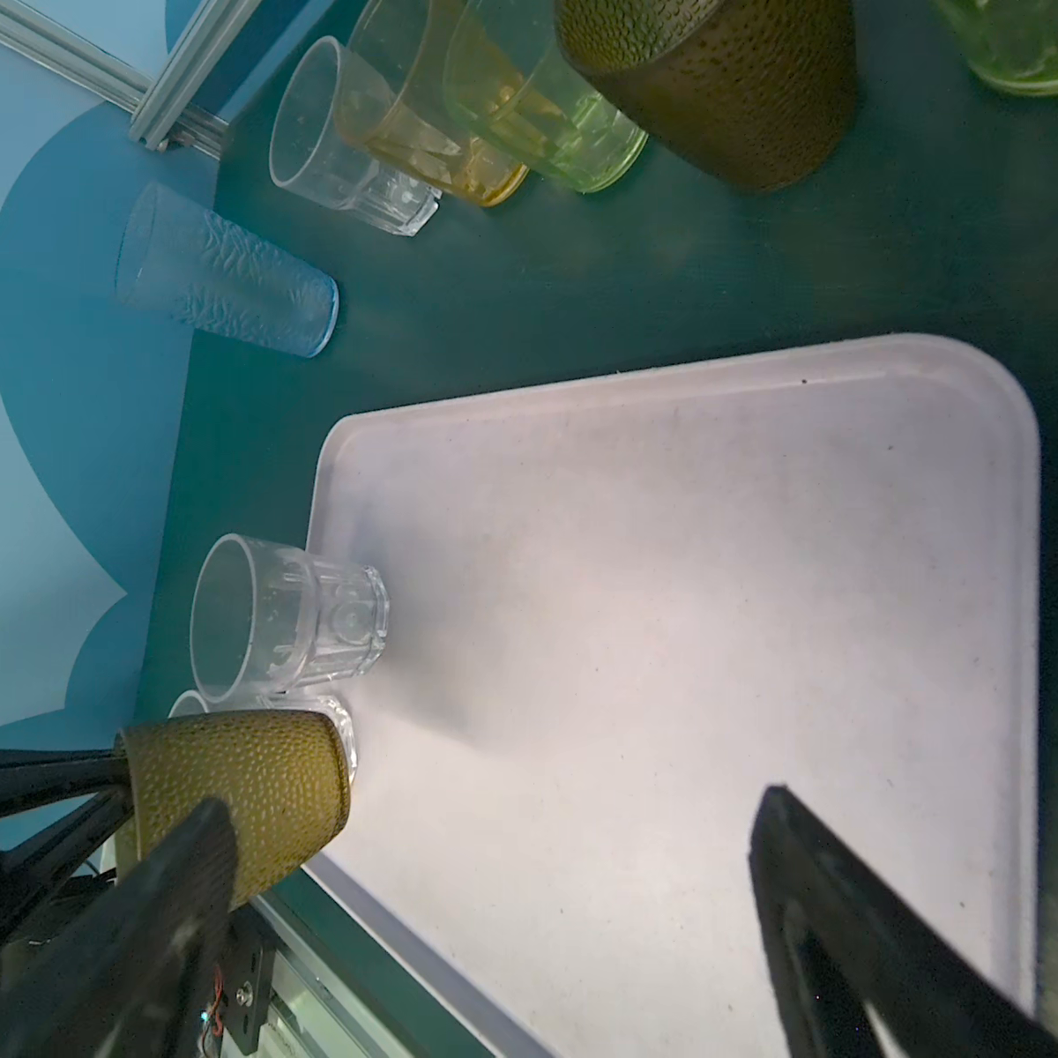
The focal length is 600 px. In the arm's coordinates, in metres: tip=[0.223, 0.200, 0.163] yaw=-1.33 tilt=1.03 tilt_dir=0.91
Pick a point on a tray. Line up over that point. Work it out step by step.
Tray: at (712, 567)
Spot straight below the gripper: (796, 740)
Offset right in the picture ≈ -0.021 m
Offset up in the picture ≈ 0.056 m
Picture right, in the arm's axes = (cos(yaw), sin(yaw)) = (cos(-1.33), sin(-1.33)) = (0.238, -0.971)
Picture up, in the arm's axes = (-sin(yaw), cos(yaw)) = (0.971, 0.238)
Move = offset right × picture right + offset up × picture up = -0.021 × (0.238, -0.971) + 0.056 × (0.971, 0.238) = (0.049, 0.034) m
New position = tip + move = (0.223, 0.200) + (0.049, 0.034) = (0.272, 0.234) m
Distance to move = √(0.049² + 0.034²) = 0.060 m
Lined up to begin with (within 0.02 m)? 0.060 ≥ 0.02, so no
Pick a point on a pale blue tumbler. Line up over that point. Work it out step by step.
Pale blue tumbler: at (195, 270)
Spot straight below the gripper: (796, 740)
Offset right in the picture ≈ -0.299 m
Offset up in the picture ≈ 0.259 m
Picture right, in the arm's axes = (cos(yaw), sin(yaw)) = (cos(-1.33), sin(-1.33)) = (0.238, -0.971)
Picture up, in the arm's axes = (-sin(yaw), cos(yaw)) = (0.971, 0.238)
Move = offset right × picture right + offset up × picture up = -0.299 × (0.238, -0.971) + 0.259 × (0.971, 0.238) = (0.180, 0.352) m
New position = tip + move = (0.223, 0.200) + (0.180, 0.352) = (0.403, 0.552) m
Distance to move = √(0.180² + 0.352²) = 0.395 m
Lined up to begin with (within 0.02 m)? 0.395 ≥ 0.02, so no
